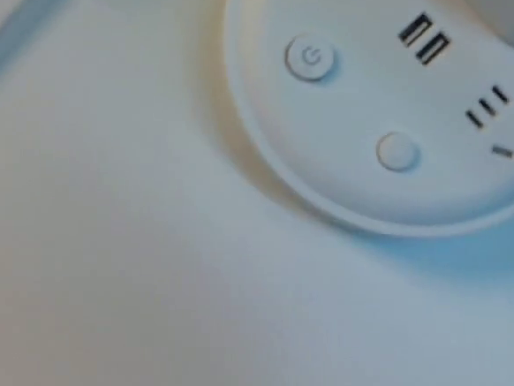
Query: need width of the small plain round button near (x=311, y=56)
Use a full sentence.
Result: To grasp the small plain round button near (x=311, y=56), the gripper must open about 0.6 in.
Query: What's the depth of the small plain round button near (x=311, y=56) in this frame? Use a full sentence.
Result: From where the picture was taken, the small plain round button near (x=311, y=56) is about 10.1 in away.
